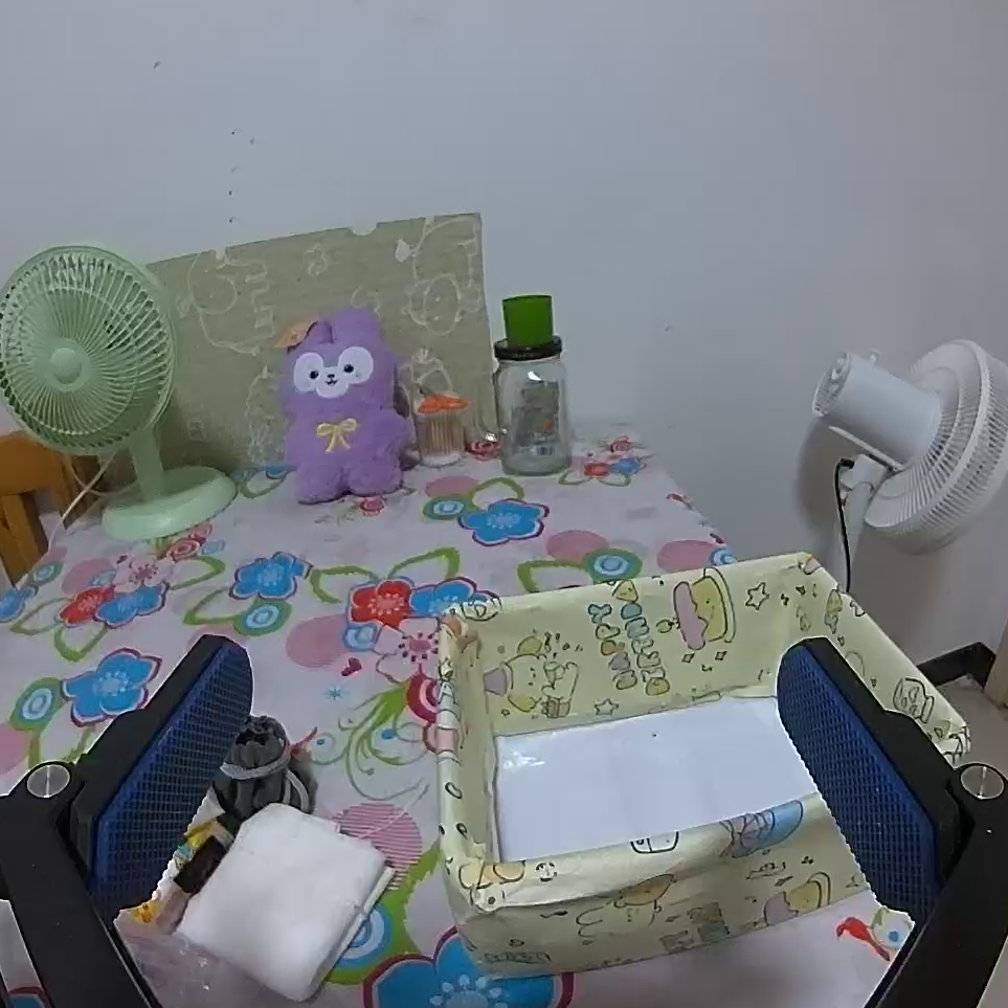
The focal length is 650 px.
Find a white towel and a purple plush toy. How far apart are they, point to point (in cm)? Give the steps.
White towel: pixel (294, 888), depth ~ 22.9 cm
Purple plush toy: pixel (346, 434), depth ~ 66.6 cm
Gap across the image ~ 23.0 cm
Depth gap = 66.6 - 22.9 = 43.7 cm
Total distance = sqrt(gap across the image**2 + depth gap**2) = sqrt(23.0**2 + 43.7**2) = 49.4 cm
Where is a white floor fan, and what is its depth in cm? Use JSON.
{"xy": [934, 434], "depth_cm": 67.1}
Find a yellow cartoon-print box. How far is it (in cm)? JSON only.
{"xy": [672, 642], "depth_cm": 31.8}
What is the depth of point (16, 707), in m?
0.360
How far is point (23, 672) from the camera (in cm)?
39.8
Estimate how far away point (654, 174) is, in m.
0.735
